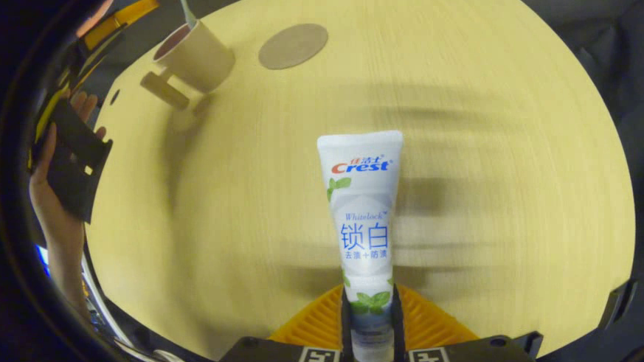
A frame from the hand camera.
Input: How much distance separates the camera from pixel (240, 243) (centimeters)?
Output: Approximately 20.1 cm.
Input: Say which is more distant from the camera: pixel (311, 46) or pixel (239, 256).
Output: Pixel (311, 46), it's more distant.
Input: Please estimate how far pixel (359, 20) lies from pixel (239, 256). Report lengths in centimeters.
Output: They're about 32.5 cm apart.
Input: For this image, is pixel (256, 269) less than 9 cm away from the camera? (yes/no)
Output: No.
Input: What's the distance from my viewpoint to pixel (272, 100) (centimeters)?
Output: It's 23.2 cm away.
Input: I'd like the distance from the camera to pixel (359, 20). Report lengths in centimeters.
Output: I'd estimate 22.9 cm.
